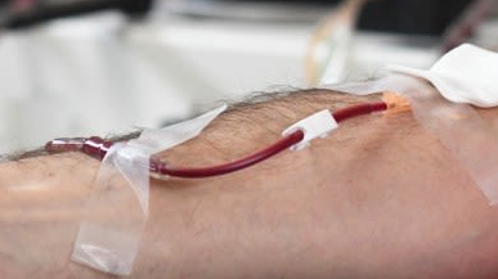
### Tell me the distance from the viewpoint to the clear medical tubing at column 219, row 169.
89.5 centimeters

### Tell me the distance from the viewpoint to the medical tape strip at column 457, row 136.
93.1 centimeters

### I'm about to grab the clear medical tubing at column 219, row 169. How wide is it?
0.4 centimeters

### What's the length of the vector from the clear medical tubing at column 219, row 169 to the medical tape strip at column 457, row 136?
9.4 centimeters

